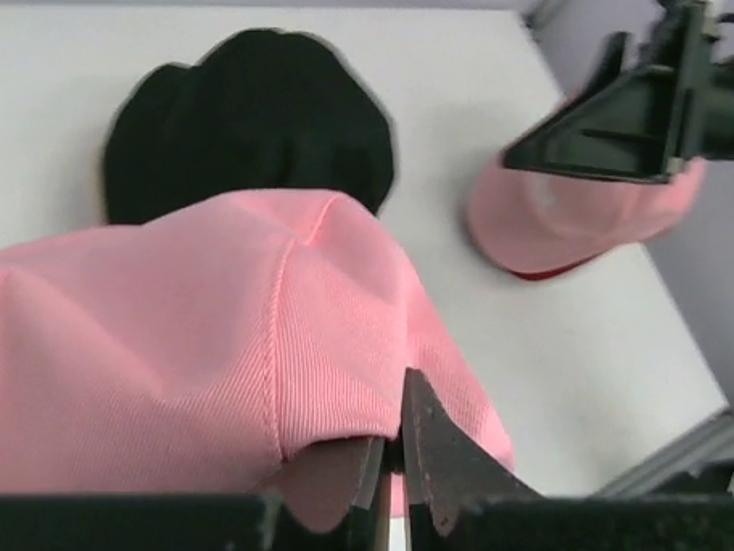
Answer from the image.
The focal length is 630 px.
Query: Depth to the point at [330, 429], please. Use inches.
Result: ~4 in
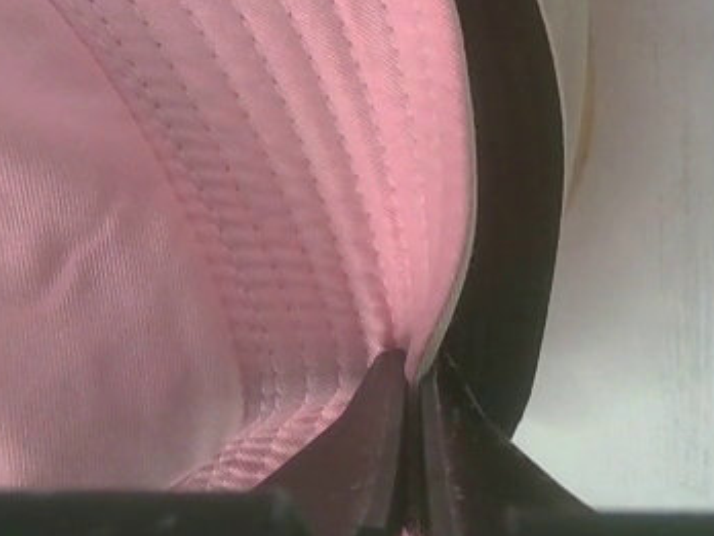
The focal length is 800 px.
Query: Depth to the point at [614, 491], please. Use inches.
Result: ~11 in
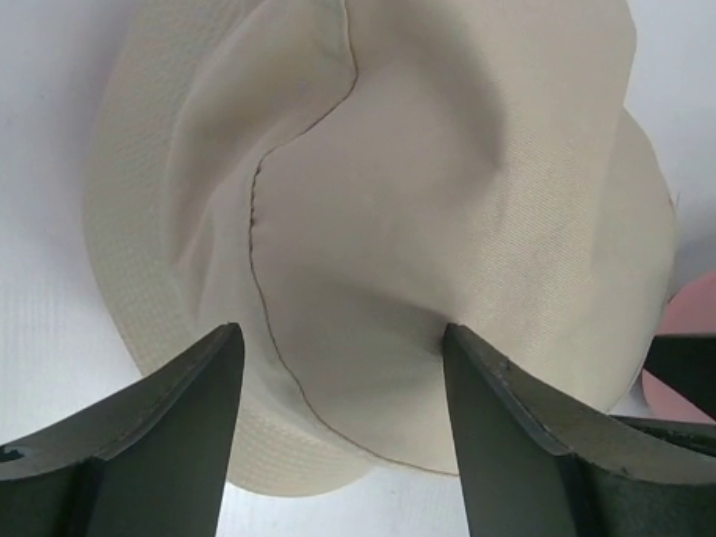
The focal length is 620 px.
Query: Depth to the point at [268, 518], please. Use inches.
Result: ~15 in
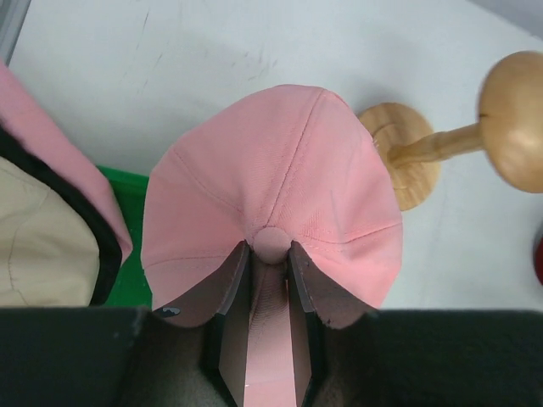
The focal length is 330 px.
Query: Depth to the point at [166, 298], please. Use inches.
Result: ~6 in
